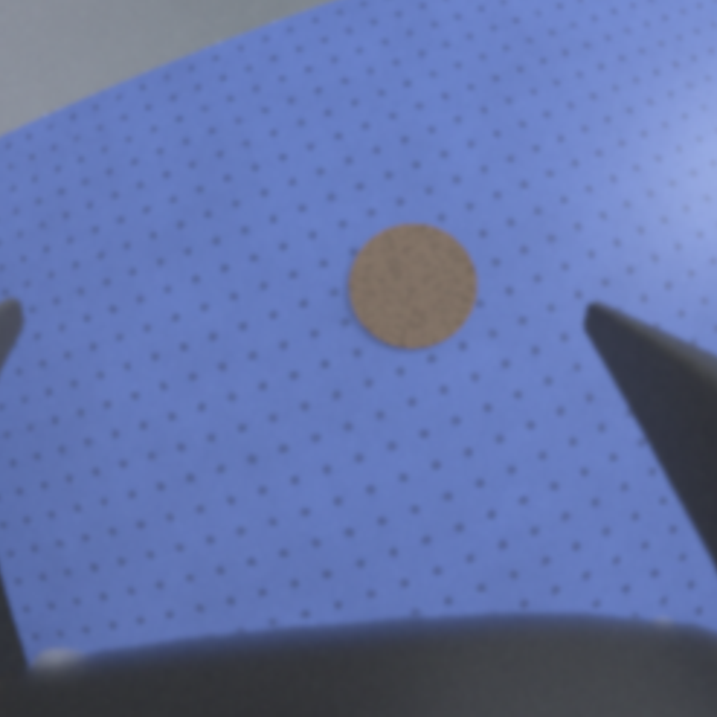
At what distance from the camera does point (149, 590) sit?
15.68 inches

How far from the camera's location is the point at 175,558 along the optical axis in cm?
40.1

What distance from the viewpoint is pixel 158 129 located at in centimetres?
44.8

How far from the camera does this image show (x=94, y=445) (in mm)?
414

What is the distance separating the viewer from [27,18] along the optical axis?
1.54 m

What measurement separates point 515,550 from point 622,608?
0.289 feet

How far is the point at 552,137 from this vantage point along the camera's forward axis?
1.411 ft

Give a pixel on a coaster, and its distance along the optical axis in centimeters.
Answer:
[413, 285], 41.6 centimeters

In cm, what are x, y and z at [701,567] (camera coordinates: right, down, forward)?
(23.2, 15.3, 38.1)

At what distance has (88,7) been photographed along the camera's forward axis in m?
1.53

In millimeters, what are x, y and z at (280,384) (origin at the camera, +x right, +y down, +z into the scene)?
(-51, 17, 415)

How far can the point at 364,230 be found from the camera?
428mm
